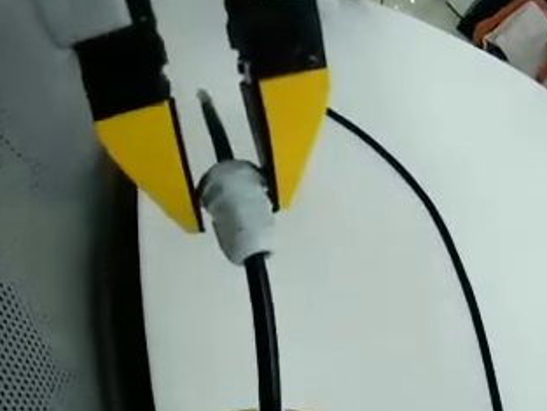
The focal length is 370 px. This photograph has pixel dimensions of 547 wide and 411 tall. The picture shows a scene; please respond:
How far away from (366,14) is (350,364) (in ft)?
1.556

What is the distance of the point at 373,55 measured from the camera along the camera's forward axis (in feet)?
1.361

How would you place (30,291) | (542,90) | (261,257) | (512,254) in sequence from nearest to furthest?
(261,257) < (30,291) < (512,254) < (542,90)

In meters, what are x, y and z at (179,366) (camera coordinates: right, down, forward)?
(-0.050, 0.083, 0.176)

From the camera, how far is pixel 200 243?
0.710 ft

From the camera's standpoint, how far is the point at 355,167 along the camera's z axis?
29.7 cm

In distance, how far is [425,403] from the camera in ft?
0.695

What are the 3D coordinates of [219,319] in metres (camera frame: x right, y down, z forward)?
(-0.031, 0.063, 0.198)

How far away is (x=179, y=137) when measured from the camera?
10.0 cm

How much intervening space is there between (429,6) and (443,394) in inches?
152.18

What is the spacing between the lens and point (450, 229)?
0.995 ft

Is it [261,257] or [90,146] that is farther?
[90,146]

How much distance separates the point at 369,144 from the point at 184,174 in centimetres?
24.4

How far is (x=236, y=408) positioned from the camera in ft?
0.575

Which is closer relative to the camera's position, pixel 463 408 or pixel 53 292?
pixel 53 292

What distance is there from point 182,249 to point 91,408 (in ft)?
0.344

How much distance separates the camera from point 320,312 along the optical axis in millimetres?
221

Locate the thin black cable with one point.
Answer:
(261, 336)
